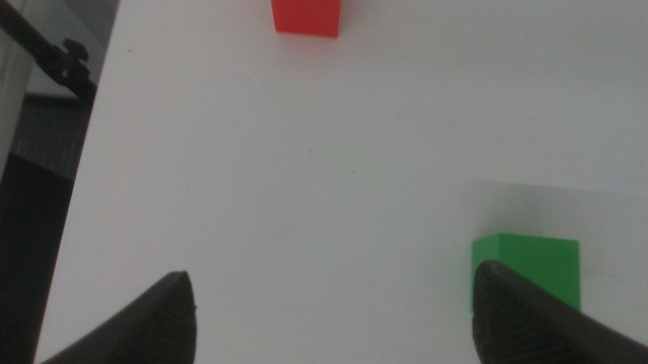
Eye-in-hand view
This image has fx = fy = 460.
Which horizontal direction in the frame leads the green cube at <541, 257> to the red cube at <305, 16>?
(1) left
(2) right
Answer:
1
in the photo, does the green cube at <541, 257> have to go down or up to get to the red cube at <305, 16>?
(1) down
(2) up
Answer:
2
